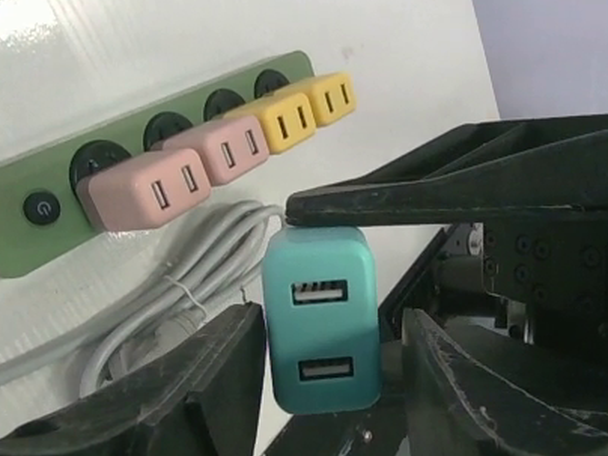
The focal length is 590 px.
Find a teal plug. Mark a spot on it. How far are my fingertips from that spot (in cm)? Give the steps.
Where the fingertips would meet: at (330, 315), depth: about 15.0 cm
Teal plug: at (319, 268), depth: about 13.1 cm
Ahead = object depth - fingertip depth = 13.1 - 15.0 = -1.9 cm
Right of the fingertips: about -0.2 cm
Down from the fingertips: about -1.2 cm
Straight-line distance = sqrt(ahead^2 + right^2 + down^2) = sqrt((-1.9)^2 + (-0.2)^2 + (-1.2)^2) = 2.3 cm
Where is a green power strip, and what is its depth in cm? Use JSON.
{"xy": [18, 214], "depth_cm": 25.1}
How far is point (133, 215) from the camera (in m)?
0.251
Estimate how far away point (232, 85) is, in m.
0.352
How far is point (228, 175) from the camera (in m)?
0.283
